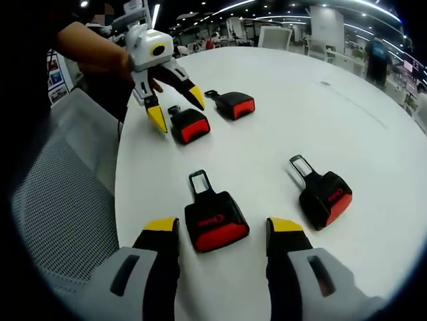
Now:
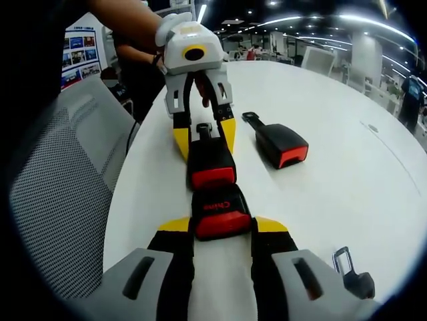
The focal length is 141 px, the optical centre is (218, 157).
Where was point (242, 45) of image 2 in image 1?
[199, 36]
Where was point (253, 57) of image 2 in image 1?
[212, 46]
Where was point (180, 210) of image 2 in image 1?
[169, 162]
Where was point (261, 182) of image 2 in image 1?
[223, 131]
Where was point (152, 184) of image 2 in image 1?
[145, 155]
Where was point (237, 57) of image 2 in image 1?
[196, 49]
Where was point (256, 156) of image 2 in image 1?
[219, 117]
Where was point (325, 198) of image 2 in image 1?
[277, 131]
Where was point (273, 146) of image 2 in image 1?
[226, 104]
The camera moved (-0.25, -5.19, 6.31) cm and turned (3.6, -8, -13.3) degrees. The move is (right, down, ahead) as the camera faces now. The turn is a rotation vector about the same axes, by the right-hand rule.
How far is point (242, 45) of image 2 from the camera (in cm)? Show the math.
In image 1: (199, 36)
Lens distortion: too large to triangulate
Depth by eye ≈ 376.7 cm
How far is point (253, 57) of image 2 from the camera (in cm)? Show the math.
In image 1: (212, 46)
Lens distortion: too large to triangulate
Depth by eye ≈ 340.5 cm
